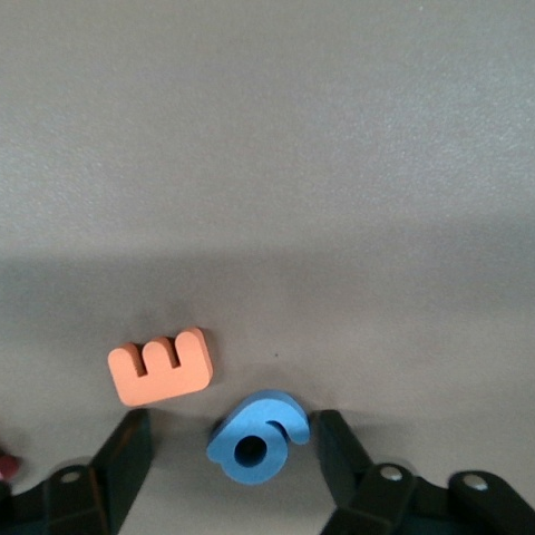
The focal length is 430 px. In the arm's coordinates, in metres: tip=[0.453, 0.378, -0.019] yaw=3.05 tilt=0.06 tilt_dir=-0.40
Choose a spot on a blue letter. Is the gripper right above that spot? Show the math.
Blue letter: pixel (256, 438)
Spot straight below the gripper: (235, 426)
Gap right in the picture ≈ 0.009 m
Gap up in the picture ≈ 0.002 m
Picture right, in the arm's axes = (cos(yaw), sin(yaw)) = (cos(3.05), sin(3.05)) = (-0.996, 0.091)
Picture up, in the arm's axes = (-sin(yaw), cos(yaw)) = (-0.091, -0.996)
Move = gap right × picture right + gap up × picture up = 0.009 × (-0.996, 0.091) + 0.002 × (-0.091, -0.996) = (-0.009, -0.001) m
Goal = tip + move = (0.453, 0.378) + (-0.009, -0.001) = (0.444, 0.377) m
Length of the move = √((-0.009)² + (-0.001)²) = 0.009 m
Lined up (within 0.02 m)? 0.009 < 0.02, so yes
